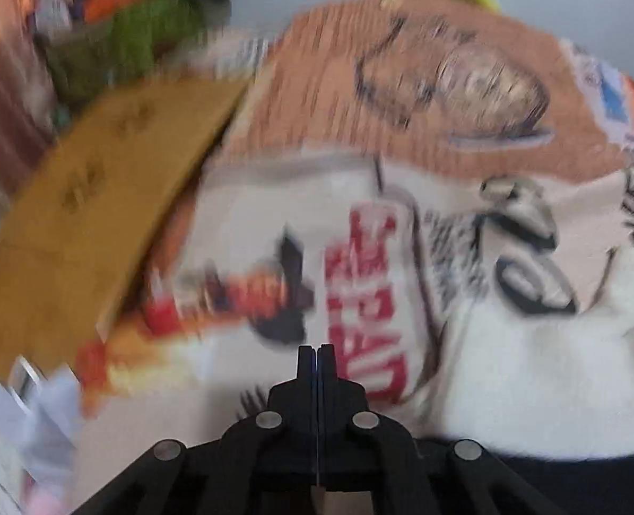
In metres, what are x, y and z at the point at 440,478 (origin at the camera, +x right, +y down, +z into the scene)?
(0.030, 0.053, 0.061)

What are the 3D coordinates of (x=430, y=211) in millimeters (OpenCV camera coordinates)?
(86, -35, 236)

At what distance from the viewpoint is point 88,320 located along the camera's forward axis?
0.770 feet

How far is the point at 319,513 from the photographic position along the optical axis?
0.104 m

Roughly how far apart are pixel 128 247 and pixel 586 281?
368 millimetres

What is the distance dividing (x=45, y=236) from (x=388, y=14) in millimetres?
520

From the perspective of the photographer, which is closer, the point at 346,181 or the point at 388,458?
the point at 388,458

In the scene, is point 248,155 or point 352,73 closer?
point 248,155

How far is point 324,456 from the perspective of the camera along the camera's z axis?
6.9cm

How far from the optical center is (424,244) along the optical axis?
184 mm

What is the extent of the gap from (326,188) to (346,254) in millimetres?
71

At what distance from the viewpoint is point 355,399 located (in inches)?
3.54

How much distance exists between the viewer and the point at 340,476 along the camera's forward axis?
6.4 centimetres

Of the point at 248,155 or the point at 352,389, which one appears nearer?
the point at 352,389

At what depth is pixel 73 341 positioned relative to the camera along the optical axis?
0.735 ft

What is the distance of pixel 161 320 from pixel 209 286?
0.033 m

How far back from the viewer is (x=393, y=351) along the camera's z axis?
15.6 centimetres

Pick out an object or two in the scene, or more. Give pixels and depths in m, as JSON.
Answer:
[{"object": "bedspread", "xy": [315, 208], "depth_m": 0.230}, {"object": "brown cardboard sheet", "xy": [103, 213], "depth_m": 0.299}, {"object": "sweater", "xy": [581, 356], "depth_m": 0.110}]
